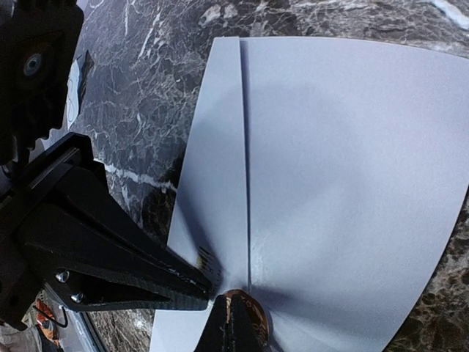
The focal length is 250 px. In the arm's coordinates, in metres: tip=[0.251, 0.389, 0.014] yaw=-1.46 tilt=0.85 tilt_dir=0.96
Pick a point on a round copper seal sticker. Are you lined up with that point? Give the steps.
Round copper seal sticker: at (256, 313)
Where the gripper would land if lowered straight down: (236, 300)
Error right in the picture ~ 0.012 m
Error up in the picture ~ -0.001 m
Picture right, in the arm's axes = (cos(yaw), sin(yaw)) = (cos(-1.46), sin(-1.46)) = (0.111, -0.994)
Picture up, in the arm's axes = (-sin(yaw), cos(yaw)) = (0.994, 0.111)
Move = error right * picture right + error up * picture up = 0.012 * (0.111, -0.994) + (-0.001) * (0.994, 0.111) = (0.000, -0.012) m
Goal = tip + move = (0.251, 0.389) + (0.000, -0.012) = (0.251, 0.377) m
Length of the move = sqrt(0.000**2 + (-0.012)**2) = 0.012 m
Lined up (within 0.02 m)? 0.012 < 0.02, so yes
